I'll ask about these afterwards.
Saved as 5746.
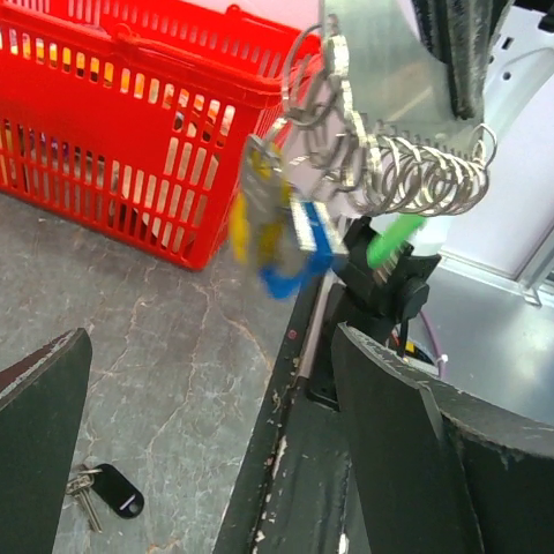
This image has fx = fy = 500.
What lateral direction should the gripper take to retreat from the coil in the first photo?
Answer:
left
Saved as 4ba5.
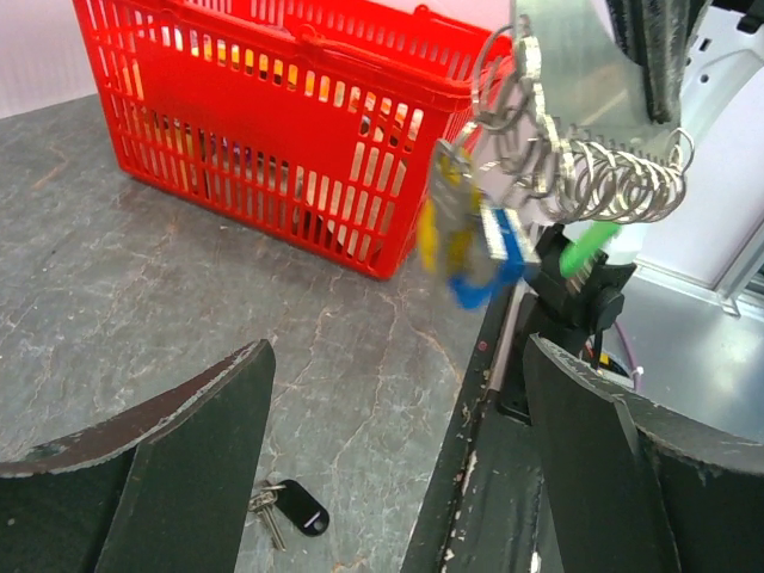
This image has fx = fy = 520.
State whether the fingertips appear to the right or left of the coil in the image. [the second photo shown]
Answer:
left
